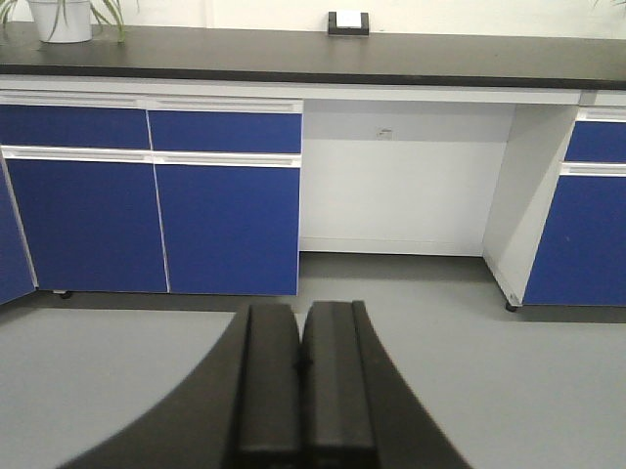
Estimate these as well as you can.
Estimate, in the real 3D scene, the distance from the point at 151,376 to the point at 388,252.
roughly 0.94 m
Which one is farther, camera-wise: the point at 332,234 or the point at 151,376?
the point at 332,234
Estimate the distance between the camera and the point at 192,170.
roughly 1.29 m
The point at 270,381 vs the point at 86,408: is the first one nearer the camera?
yes
The point at 388,252 or the point at 175,231, which one's closer?
the point at 175,231
I'm wondering how far the point at 332,234 is from the point at 270,381.
roughly 1.69 m
